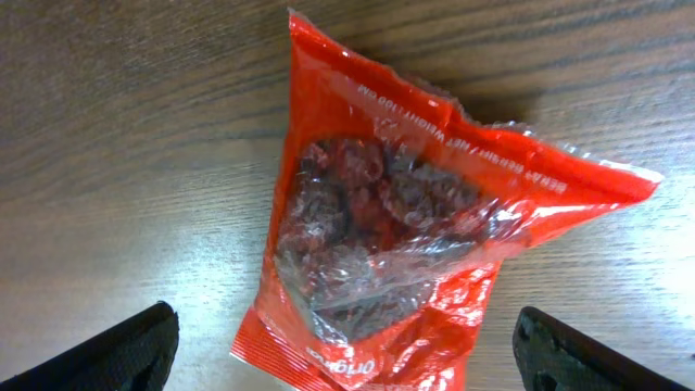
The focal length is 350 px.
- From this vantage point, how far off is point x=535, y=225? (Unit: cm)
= 9.8
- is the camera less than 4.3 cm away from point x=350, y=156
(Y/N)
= N.
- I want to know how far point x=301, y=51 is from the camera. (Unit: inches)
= 4.2
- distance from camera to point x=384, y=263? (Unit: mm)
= 110
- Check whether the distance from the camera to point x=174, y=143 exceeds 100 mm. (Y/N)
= Y.
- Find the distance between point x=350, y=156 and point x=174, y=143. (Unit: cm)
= 10.1
